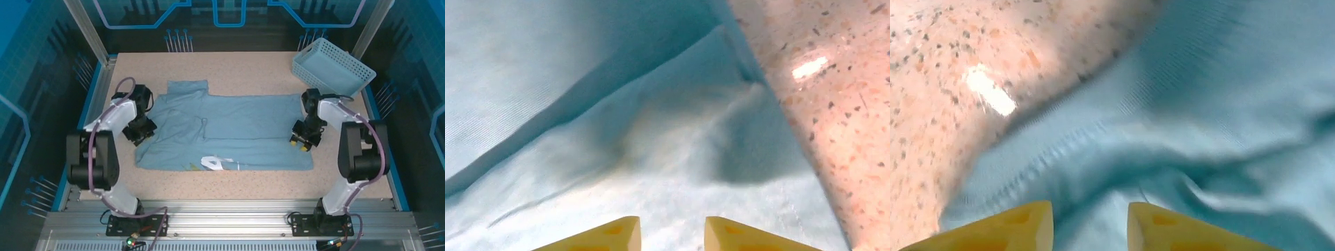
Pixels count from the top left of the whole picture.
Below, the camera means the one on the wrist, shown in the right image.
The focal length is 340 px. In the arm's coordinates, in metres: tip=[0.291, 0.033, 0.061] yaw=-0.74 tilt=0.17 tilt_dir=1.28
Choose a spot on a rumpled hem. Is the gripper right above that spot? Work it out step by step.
Rumpled hem: pixel (1068, 156)
Spot straight below the gripper: (1099, 142)
Error right in the image ~ -0.012 m
Error up in the image ~ -0.007 m
Image right, in the arm's axes = (cos(yaw), sin(yaw)) = (cos(-0.74), sin(-0.74)) = (0.738, -0.674)
Image up, in the arm's axes = (-sin(yaw), cos(yaw)) = (0.674, 0.738)
Move = error right * image right + error up * image up = -0.012 * (0.738, -0.674) + (-0.007) * (0.674, 0.738) = (-0.014, 0.003) m
Goal = tip + move = (0.291, 0.033) + (-0.014, 0.003) = (0.277, 0.036) m
Distance to move = sqrt((-0.014)**2 + 0.003**2) = 0.014 m
Lined up (within 0.02 m)? 0.014 < 0.02, so yes
